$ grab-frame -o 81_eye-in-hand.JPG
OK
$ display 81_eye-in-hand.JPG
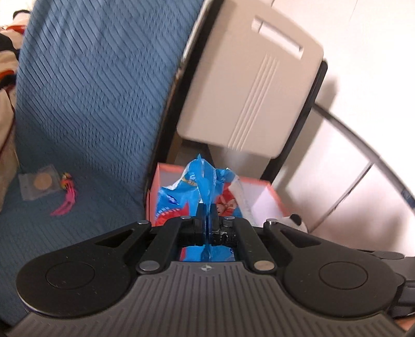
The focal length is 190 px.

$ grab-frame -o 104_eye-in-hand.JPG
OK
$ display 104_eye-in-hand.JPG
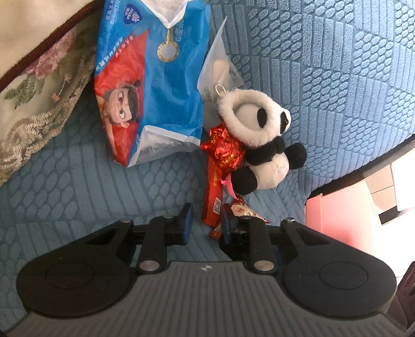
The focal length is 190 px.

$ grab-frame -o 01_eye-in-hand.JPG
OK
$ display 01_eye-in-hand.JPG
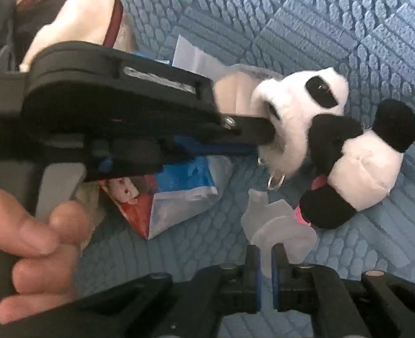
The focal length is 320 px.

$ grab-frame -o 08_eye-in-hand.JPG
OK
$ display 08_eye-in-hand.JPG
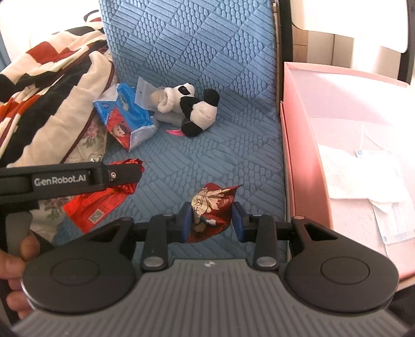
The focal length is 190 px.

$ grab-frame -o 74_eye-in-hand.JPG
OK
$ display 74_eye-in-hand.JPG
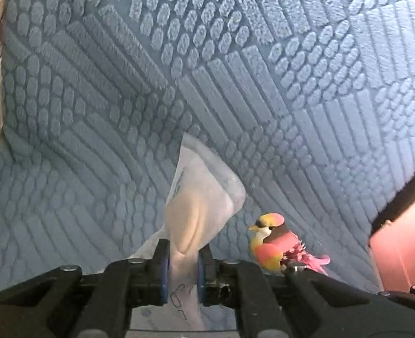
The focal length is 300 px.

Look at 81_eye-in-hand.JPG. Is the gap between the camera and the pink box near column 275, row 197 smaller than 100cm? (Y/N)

Y

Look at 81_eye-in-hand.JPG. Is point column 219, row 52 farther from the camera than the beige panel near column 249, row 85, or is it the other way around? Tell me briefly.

Looks like the beige panel near column 249, row 85.

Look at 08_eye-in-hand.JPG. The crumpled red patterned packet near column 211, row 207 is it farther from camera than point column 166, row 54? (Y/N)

N

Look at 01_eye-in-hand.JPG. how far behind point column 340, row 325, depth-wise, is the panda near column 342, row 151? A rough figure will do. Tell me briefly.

By about 13cm.

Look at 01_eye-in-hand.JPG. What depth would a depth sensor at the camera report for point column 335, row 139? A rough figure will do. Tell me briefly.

Close to 18cm.

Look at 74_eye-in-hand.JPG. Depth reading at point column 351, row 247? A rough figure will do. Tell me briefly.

Estimated at 25cm.

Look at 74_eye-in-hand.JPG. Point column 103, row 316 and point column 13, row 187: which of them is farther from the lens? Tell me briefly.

Point column 13, row 187 is the more distant one.

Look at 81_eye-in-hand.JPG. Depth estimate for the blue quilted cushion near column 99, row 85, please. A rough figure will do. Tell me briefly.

Close to 30cm.

